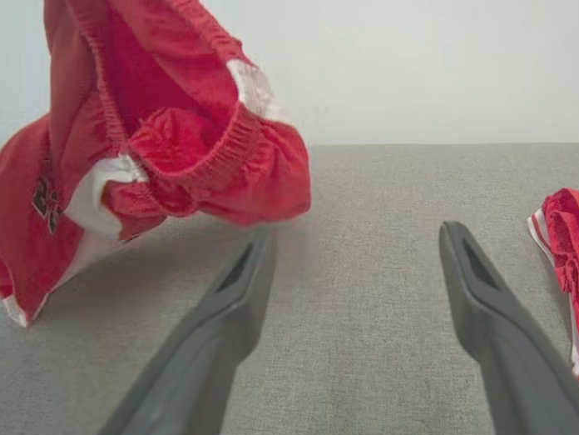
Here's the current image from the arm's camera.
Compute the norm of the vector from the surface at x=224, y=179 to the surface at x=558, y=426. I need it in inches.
Approximately 7.1 in.
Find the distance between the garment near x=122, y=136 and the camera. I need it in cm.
Estimated at 23.8 cm.
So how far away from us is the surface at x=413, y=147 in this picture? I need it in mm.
I'd say 500 mm.
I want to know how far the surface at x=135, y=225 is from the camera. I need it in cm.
Maybe 28.6 cm.
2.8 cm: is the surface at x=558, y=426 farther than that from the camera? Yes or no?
Yes
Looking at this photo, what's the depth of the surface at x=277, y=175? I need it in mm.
223 mm, roughly.
